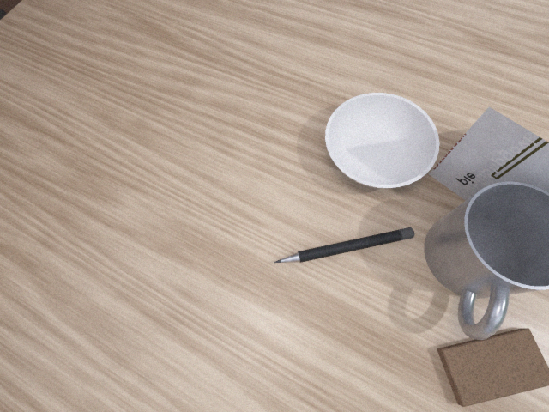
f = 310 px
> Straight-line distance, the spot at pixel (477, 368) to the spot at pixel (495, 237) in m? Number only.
0.104
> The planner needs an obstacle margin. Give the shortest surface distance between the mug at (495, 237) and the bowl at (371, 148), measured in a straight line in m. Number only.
0.035
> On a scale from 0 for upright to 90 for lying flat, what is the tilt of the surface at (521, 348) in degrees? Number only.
90
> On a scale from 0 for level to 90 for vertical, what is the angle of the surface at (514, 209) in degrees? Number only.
90
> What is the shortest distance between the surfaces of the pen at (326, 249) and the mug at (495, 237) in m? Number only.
0.011
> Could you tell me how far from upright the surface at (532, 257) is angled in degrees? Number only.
0
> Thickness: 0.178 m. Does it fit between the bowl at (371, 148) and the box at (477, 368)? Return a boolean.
False
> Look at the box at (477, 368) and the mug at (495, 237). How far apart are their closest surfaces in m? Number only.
0.015
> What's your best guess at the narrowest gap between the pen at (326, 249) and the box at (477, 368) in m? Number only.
0.085
